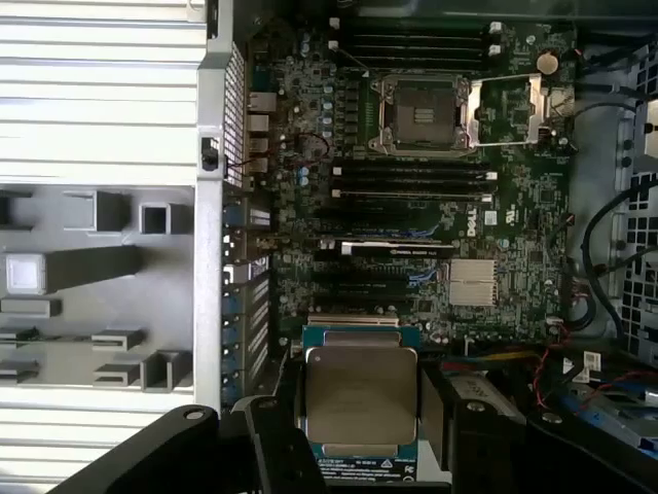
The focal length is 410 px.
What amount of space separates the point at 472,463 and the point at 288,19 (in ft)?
1.328

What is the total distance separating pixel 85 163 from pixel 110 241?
3.35 inches

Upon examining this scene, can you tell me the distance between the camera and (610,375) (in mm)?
348

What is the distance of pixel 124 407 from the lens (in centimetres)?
43.1

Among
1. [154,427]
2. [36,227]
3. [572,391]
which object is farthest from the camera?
[36,227]

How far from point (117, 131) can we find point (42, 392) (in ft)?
0.947

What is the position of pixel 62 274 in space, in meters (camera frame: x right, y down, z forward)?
(-0.197, 0.016, 0.296)

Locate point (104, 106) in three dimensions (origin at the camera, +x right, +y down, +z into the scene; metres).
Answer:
(-0.230, -0.148, 0.411)

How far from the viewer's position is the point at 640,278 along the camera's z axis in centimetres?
38.0

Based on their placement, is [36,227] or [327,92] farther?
[36,227]

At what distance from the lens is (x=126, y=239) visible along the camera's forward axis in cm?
41.3

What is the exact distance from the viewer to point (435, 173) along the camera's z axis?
0.388 metres

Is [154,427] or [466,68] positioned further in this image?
[466,68]

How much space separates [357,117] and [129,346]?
0.314 meters

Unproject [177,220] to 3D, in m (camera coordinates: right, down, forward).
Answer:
(-0.148, -0.030, 0.393)

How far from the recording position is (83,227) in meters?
0.374

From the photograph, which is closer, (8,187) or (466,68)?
(466,68)

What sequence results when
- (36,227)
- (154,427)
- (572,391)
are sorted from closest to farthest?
(154,427), (572,391), (36,227)

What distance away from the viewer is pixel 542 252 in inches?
15.52

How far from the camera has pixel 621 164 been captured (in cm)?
40.3

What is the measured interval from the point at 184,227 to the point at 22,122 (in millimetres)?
203

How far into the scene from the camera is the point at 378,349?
0.510 feet

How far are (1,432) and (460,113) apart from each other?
579 millimetres
